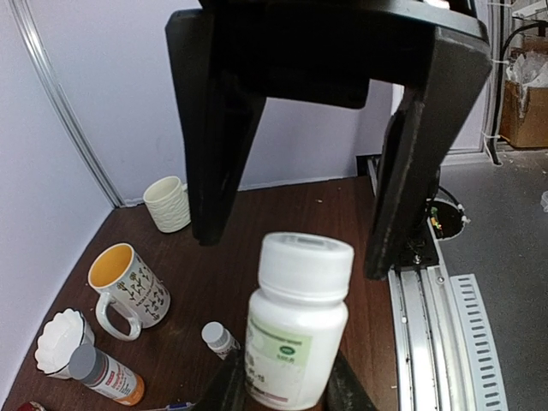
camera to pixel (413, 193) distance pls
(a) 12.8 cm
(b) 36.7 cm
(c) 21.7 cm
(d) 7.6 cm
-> d
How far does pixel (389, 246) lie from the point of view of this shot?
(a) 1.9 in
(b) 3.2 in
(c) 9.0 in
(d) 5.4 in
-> b
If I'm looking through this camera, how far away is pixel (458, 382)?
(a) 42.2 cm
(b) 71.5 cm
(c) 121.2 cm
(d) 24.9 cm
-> d
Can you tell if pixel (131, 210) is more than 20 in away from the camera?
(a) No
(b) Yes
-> b
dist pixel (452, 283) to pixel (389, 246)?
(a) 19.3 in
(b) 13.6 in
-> b
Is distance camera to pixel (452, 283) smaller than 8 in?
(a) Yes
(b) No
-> b
